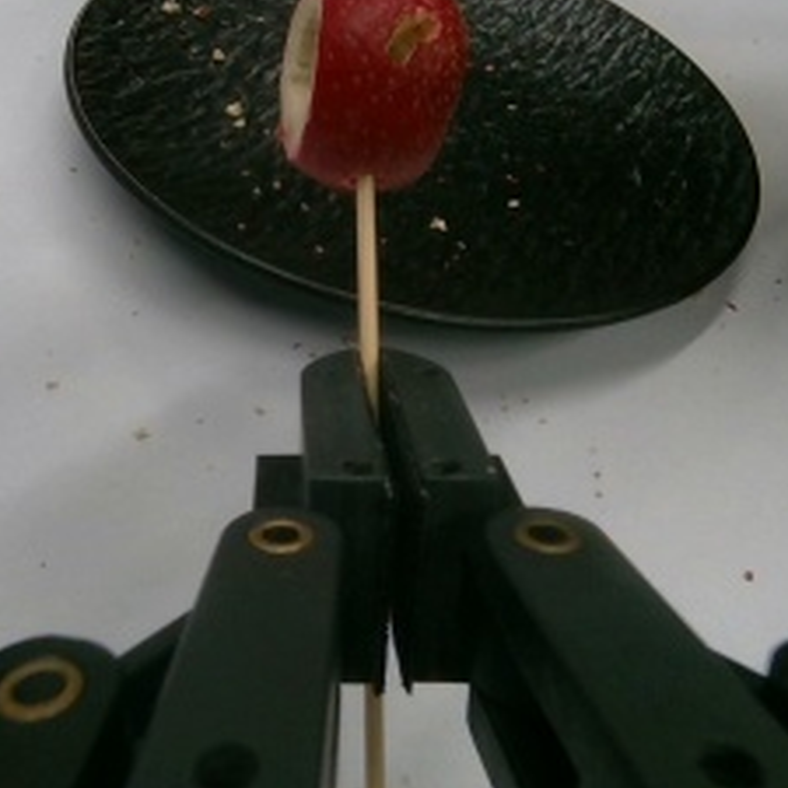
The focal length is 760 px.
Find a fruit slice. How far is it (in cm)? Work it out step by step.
Pixel: (376, 40)
Edge pixels: (281, 73), (464, 73)
Size in the image = 464 - 281 = 183 px
Physical size ≈ 2.5 cm
Distance from the camera = focal length * physical size / size in the image = 760 * 2.5 / 183 = 10.4 cm
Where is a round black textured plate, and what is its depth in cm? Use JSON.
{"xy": [576, 218], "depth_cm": 21.4}
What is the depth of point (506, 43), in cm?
27.4
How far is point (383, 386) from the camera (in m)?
0.100
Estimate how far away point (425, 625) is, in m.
0.079
